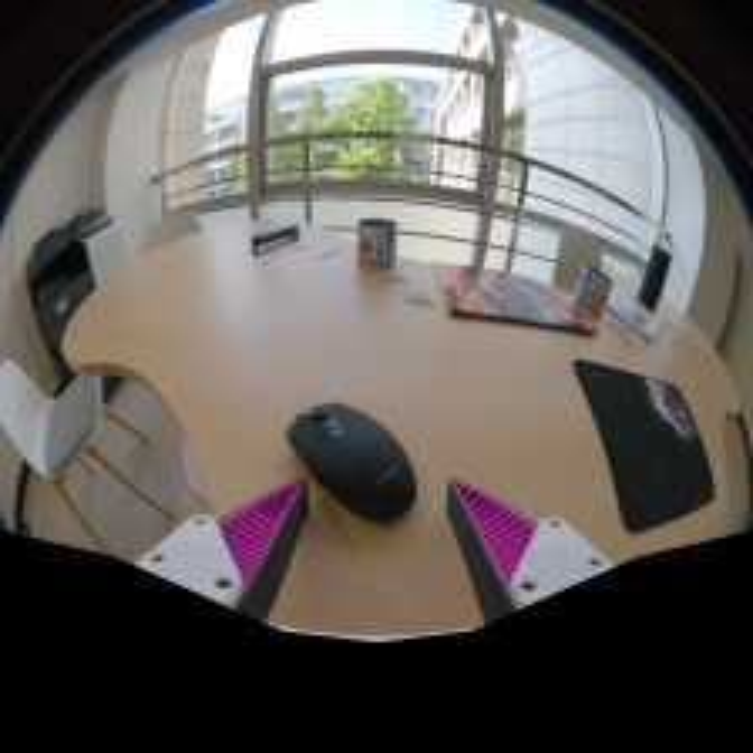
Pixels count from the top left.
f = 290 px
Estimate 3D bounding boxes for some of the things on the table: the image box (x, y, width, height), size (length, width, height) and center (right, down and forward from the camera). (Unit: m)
- black computer mouse: [286, 403, 131, 118], [0.101, 0.055, 0.038], [-0.018, 0.060, 0.200] m

